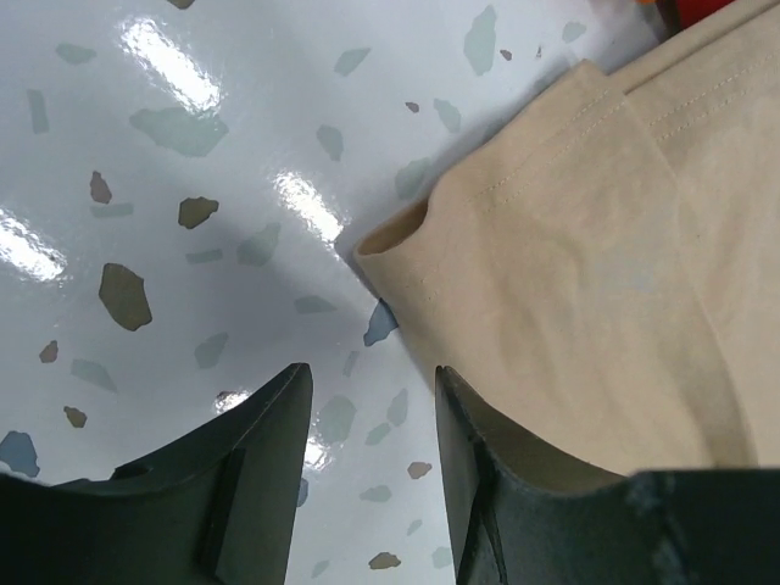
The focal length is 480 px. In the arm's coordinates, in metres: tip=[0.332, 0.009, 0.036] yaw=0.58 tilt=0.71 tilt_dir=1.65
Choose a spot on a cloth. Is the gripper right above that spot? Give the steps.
Cloth: at (586, 267)
Going straight down, the gripper lands at: (345, 347)
Error right in the image ≈ 0.105 m
Error up in the image ≈ 0.025 m
Image right, in the arm's axes = (cos(yaw), sin(yaw)) = (cos(0.58), sin(0.58)) = (0.836, 0.548)
Image up, in the arm's axes = (-sin(yaw), cos(yaw)) = (-0.548, 0.836)
Move = error right * image right + error up * image up = 0.105 * (0.836, 0.548) + 0.025 * (-0.548, 0.836) = (0.074, 0.078) m
Goal = tip + move = (0.332, 0.009) + (0.074, 0.078) = (0.406, 0.087) m
Distance to move = sqrt(0.074^2 + 0.078^2) = 0.108 m
Lined up (within 0.02 m)? 0.108 >= 0.02, so no
